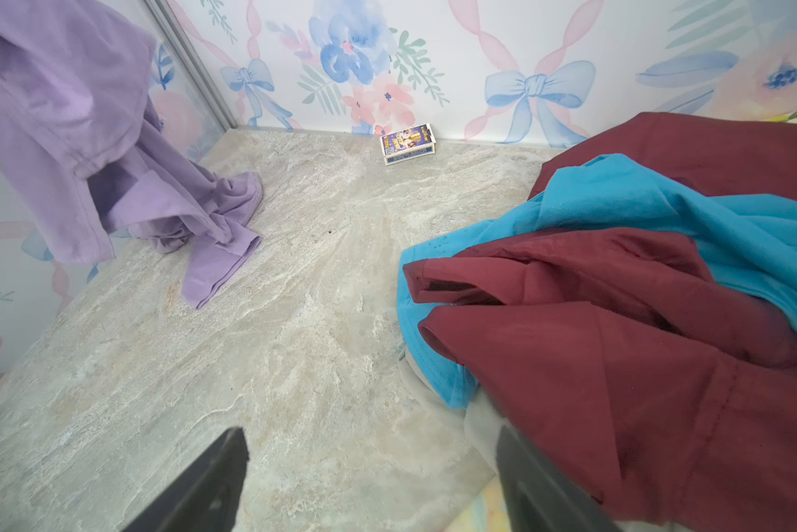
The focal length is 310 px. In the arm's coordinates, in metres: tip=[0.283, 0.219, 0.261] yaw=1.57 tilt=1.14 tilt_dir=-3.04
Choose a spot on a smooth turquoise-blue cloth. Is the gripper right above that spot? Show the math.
Smooth turquoise-blue cloth: pixel (602, 194)
Where the gripper would land: (428, 499)
Error right in the image: about 0.185 m
Error up in the image: about 0.195 m
Image right, in the arm's axes = (cos(yaw), sin(yaw)) = (cos(1.57), sin(1.57)) = (0.001, 1.000)
Image up, in the arm's axes = (-sin(yaw), cos(yaw)) = (-1.000, 0.001)
Move = error right * image right + error up * image up = 0.185 * (0.001, 1.000) + 0.195 * (-1.000, 0.001) = (-0.195, 0.185) m
Goal = tip + move = (0.283, 0.219) + (-0.195, 0.185) = (0.088, 0.404) m
Distance to move = sqrt((-0.195)^2 + 0.185^2) = 0.269 m
Lined up (within 0.02 m)? 0.269 >= 0.02, so no
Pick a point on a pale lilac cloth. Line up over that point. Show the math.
Pale lilac cloth: pixel (54, 57)
Where the gripper would land: (428, 499)
Error right in the image: about -0.270 m
Error up in the image: about 0.291 m
Image right, in the arm's axes = (cos(yaw), sin(yaw)) = (cos(1.57), sin(1.57)) = (0.001, 1.000)
Image up, in the arm's axes = (-sin(yaw), cos(yaw)) = (-1.000, 0.001)
Move = error right * image right + error up * image up = -0.270 * (0.001, 1.000) + 0.291 * (-1.000, 0.001) = (-0.291, -0.270) m
Goal = tip + move = (0.283, 0.219) + (-0.291, -0.270) = (-0.008, -0.051) m
Distance to move = sqrt((-0.291)^2 + (-0.270)^2) = 0.397 m
Lined up already (within 0.02 m)? 0.397 >= 0.02, so no
